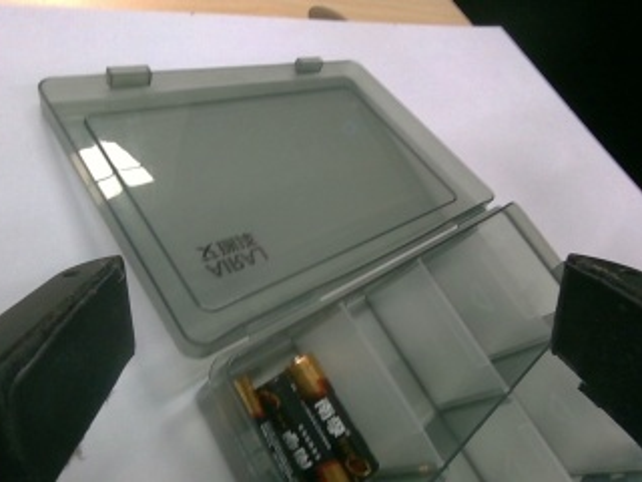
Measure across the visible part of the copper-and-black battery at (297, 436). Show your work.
Physical size ≈ 1.4 cm
Edge pixels: (283, 445), (318, 425)
Apparent size = √((318 - 283)² + (445 - 425)²) = 40 px
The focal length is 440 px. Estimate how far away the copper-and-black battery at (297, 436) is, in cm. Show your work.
Distance from the camera = focal length × physical size / apparent size = 440 × 1.4 / 40 = 15.4 cm
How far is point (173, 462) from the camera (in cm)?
14.3
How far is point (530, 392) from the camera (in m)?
0.214
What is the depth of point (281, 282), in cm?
19.4
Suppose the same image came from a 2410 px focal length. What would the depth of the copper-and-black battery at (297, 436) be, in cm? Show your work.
Distance from the camera = focal length × physical size / apparent size = 2410 × 1.4 / 40 = 84.3 cm
